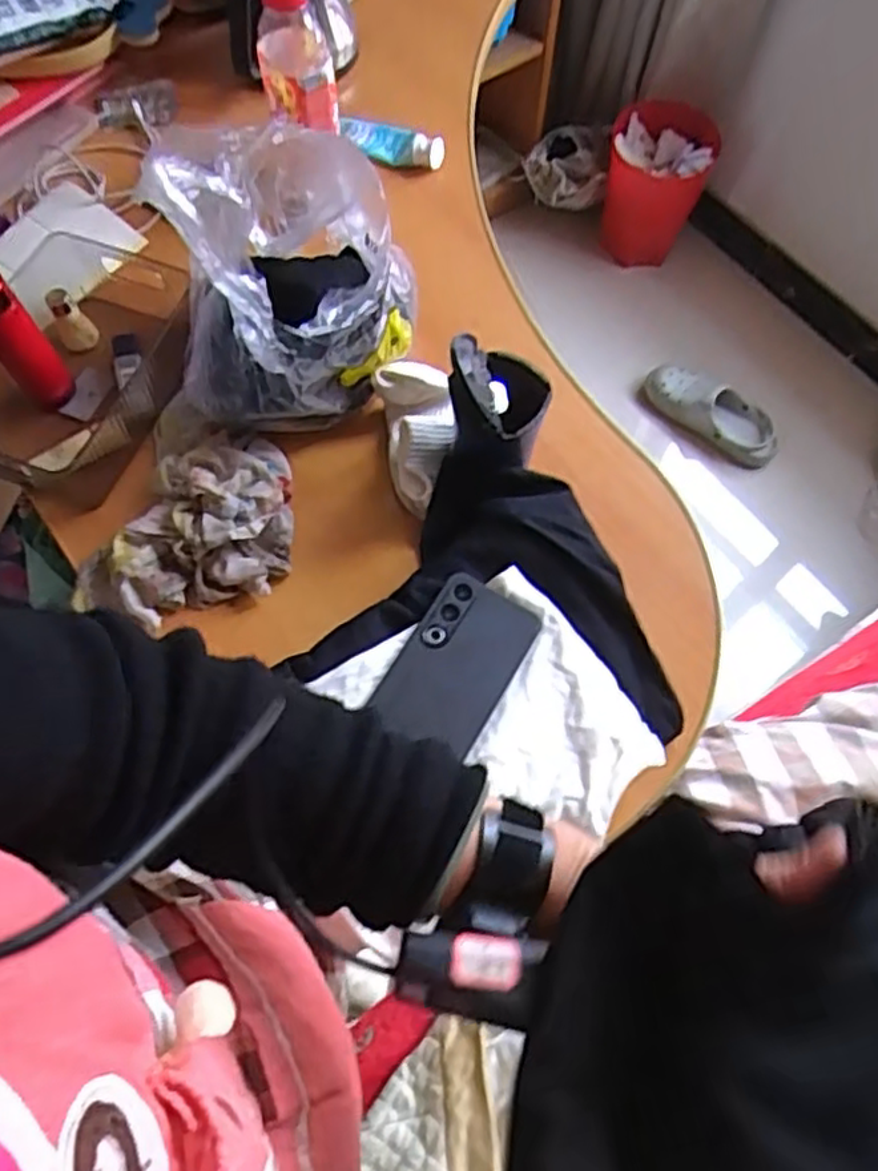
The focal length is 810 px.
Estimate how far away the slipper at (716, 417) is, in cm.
159.3
